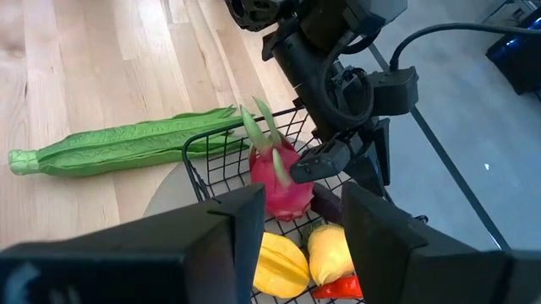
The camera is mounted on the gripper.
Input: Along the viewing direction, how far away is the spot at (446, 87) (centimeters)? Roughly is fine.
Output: about 190 centimeters
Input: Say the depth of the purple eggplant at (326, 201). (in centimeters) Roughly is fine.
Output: about 40 centimeters
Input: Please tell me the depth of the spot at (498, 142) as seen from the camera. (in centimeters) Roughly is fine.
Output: about 176 centimeters
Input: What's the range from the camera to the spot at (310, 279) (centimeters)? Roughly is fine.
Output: about 38 centimeters
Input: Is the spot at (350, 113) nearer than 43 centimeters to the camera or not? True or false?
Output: true
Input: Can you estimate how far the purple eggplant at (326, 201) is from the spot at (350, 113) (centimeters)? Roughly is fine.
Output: about 17 centimeters
